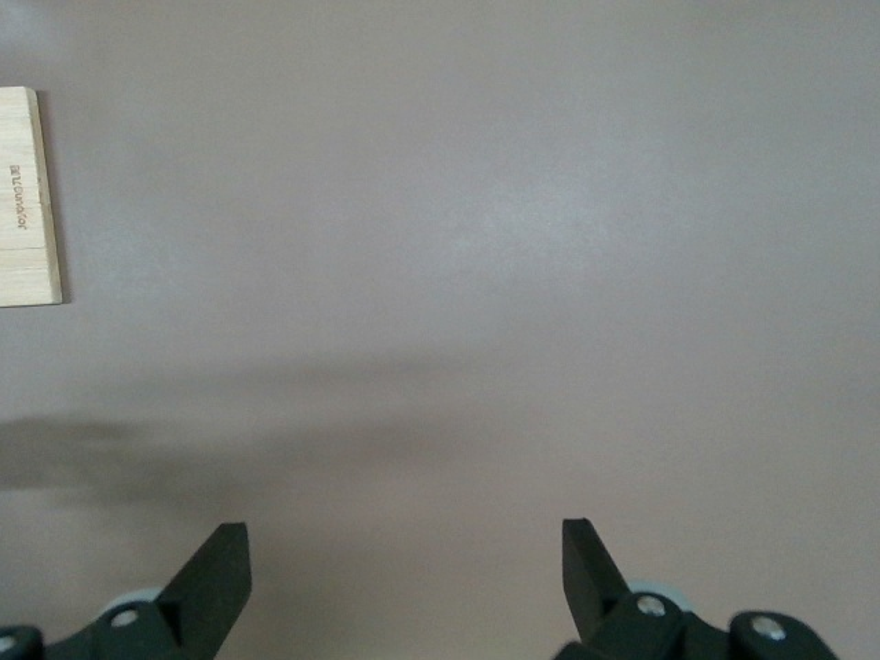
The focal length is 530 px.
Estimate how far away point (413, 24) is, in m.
0.572
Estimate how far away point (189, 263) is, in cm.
60.5
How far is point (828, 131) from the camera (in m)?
0.570
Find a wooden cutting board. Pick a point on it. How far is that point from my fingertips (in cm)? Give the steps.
Where the fingertips would meet: pixel (408, 526), depth ~ 16.4 cm
Wooden cutting board: pixel (29, 257), depth ~ 59.6 cm
Forward = object depth - fingertip depth = 59.6 - 16.4 = 43.2 cm
Right of the fingertips ~ -45.8 cm
Down from the fingertips ~ -14.4 cm
Distance = sqrt(forward**2 + right**2 + down**2) = sqrt(43.2**2 + (-45.8)**2 + (-14.4)**2) = 64.6 cm
